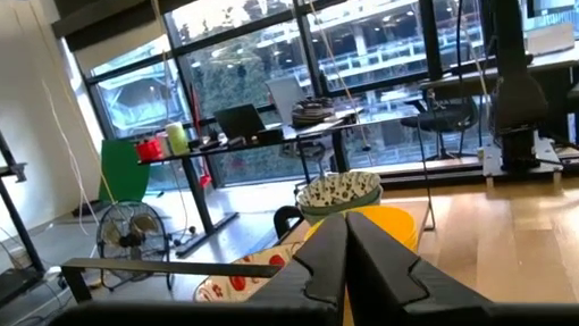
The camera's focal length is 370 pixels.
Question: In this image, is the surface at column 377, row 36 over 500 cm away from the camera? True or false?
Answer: false

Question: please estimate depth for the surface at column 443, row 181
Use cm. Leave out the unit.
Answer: 72.0

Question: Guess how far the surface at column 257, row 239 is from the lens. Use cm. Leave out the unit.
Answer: 279.6

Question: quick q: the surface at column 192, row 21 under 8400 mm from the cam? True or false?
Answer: true

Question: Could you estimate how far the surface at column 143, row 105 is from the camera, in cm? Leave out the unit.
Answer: 405.9

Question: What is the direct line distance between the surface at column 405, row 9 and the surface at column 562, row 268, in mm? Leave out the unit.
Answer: 3017

